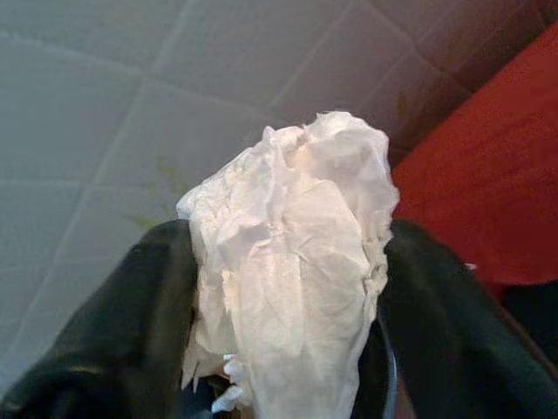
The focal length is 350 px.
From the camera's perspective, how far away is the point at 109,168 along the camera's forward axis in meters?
0.259

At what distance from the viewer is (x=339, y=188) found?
0.288ft

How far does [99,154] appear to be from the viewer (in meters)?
0.244

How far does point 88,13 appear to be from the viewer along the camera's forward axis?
171mm

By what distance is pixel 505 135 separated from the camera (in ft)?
0.748

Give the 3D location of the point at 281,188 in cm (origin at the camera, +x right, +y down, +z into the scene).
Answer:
(0.0, -0.4, 8.4)

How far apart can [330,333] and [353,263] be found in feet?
0.052

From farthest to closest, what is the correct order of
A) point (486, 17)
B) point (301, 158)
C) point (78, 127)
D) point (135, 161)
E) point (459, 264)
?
point (486, 17) → point (135, 161) → point (78, 127) → point (301, 158) → point (459, 264)

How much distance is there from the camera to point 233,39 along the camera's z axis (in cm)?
21.9

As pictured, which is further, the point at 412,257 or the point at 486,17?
the point at 486,17

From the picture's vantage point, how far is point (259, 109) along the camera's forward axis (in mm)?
283

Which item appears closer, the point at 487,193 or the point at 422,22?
the point at 487,193

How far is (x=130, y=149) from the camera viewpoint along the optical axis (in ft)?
0.830

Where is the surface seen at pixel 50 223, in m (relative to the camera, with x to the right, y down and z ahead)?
(-0.185, 0.013, 0.279)

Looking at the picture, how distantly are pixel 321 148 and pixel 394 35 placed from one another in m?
0.248

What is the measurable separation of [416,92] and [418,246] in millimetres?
349

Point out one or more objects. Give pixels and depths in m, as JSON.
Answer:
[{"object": "crumpled white tissue", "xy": [296, 217], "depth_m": 0.082}]

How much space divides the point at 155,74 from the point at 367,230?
18.3 centimetres
